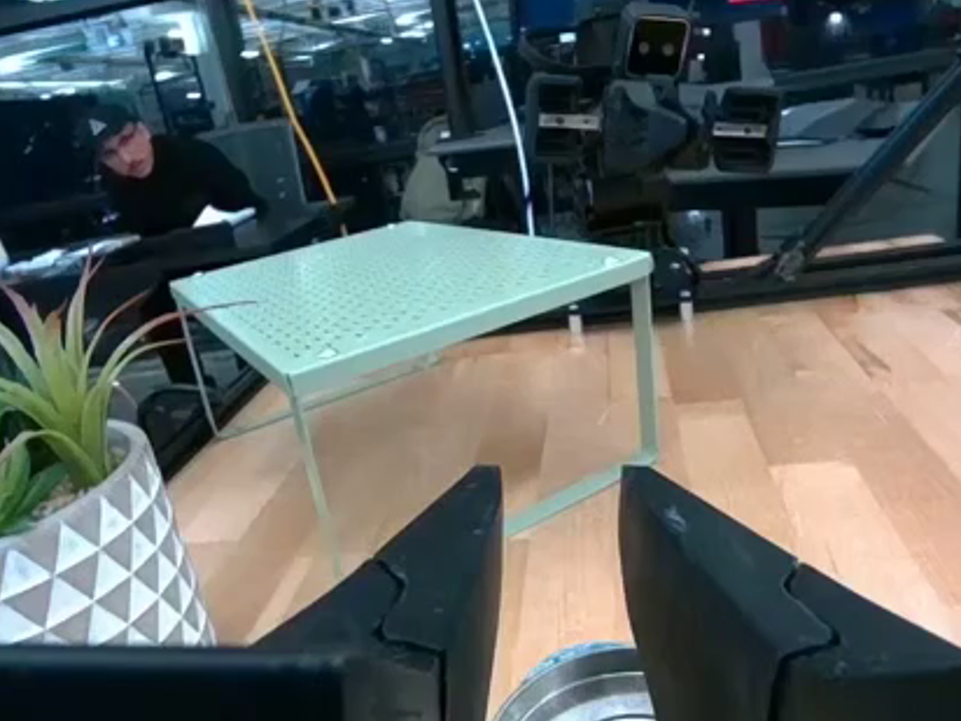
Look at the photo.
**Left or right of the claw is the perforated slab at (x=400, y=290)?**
Left.

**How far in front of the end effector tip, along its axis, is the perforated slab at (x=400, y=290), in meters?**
That'd be 0.343 m.

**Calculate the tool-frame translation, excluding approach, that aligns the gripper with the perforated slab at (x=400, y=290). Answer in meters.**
Move the gripper 0.063 m left and 0.055 m down.

